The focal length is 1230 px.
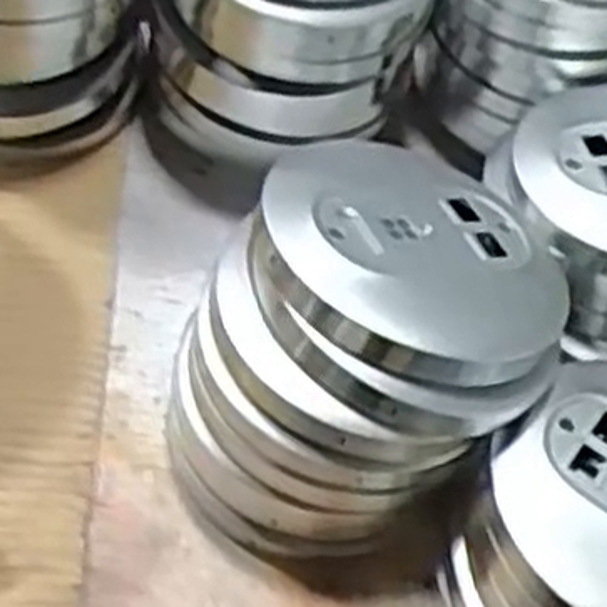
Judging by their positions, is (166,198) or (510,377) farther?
(166,198)

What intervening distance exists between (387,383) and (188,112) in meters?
0.235

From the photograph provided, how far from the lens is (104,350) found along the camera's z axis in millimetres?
597

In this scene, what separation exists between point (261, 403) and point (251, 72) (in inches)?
7.09

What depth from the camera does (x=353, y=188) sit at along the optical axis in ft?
1.710

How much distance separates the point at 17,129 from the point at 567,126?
27.3 cm

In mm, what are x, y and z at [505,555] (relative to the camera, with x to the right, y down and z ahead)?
(84, 105, 516)

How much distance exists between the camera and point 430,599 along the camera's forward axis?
0.557 m

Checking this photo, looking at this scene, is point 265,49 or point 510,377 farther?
point 265,49

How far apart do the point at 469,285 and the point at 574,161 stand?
0.374 ft

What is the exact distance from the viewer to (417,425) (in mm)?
493

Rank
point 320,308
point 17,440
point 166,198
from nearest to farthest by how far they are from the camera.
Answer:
1. point 320,308
2. point 17,440
3. point 166,198

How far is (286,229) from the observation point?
509mm

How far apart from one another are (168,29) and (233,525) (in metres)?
0.259

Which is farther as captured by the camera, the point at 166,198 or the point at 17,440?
the point at 166,198

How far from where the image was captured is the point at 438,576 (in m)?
0.553

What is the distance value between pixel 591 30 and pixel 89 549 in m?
0.347

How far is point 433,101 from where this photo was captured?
0.733 meters

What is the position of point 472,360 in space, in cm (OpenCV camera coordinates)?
(6.5, 2.2, 48.3)

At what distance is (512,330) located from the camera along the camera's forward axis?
0.497 metres

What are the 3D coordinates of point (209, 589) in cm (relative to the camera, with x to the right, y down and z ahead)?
(-4.1, 12.6, 54.3)

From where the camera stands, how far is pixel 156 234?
0.652 metres

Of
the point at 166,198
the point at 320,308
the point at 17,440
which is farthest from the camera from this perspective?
the point at 166,198
